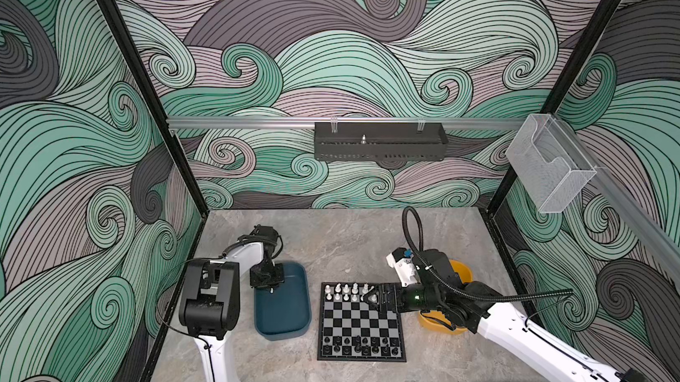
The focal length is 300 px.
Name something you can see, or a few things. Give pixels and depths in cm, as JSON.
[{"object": "black chess pieces group", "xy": [361, 345], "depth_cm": 86.1}]
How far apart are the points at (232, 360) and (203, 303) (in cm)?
16.7
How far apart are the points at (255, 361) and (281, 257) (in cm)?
36.8
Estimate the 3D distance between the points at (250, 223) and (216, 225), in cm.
13.1
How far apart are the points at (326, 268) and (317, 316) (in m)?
0.189
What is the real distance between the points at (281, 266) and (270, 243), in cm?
17.5
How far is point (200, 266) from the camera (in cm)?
56.1
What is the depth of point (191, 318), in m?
0.543
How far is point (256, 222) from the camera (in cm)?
121.0
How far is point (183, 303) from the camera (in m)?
0.548
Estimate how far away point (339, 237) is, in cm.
116.4
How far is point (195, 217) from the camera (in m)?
1.234
